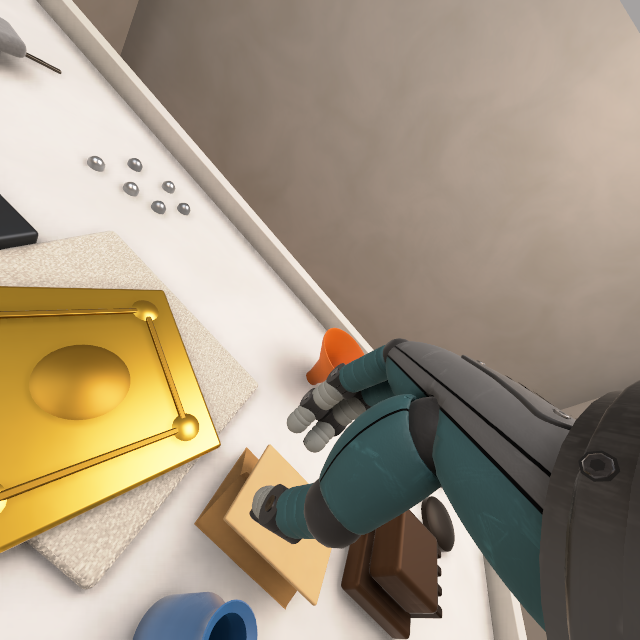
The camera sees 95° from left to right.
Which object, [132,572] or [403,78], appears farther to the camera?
[403,78]

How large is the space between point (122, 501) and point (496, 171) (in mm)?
2013

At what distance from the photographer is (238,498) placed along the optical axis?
0.290 metres

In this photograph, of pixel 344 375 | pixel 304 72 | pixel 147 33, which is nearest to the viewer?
pixel 344 375

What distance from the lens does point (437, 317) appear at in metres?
2.054

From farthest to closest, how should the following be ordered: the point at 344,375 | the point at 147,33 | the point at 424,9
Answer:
1. the point at 147,33
2. the point at 424,9
3. the point at 344,375

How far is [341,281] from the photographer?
2.176 meters

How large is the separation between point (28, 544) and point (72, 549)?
3.1 cm

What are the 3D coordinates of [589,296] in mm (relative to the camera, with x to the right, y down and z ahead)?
(1570, -137, 1708)

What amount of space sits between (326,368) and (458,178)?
168.1 cm

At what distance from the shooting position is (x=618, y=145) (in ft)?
4.623

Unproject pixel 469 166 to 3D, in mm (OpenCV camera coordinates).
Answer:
(833, -855, 1633)

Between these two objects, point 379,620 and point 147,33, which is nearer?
point 379,620

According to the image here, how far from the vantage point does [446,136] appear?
161.0 centimetres

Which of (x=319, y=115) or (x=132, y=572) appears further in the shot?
(x=319, y=115)

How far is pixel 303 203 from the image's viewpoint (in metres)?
2.023

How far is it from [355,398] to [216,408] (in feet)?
0.884

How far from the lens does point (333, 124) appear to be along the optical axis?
176.2 cm

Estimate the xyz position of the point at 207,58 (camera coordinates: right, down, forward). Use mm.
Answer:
(-704, -1636, 1834)

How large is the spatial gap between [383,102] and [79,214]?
1777mm

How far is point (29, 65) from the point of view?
0.471 meters

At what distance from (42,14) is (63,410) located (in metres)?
0.792

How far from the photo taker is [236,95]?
6.136 ft
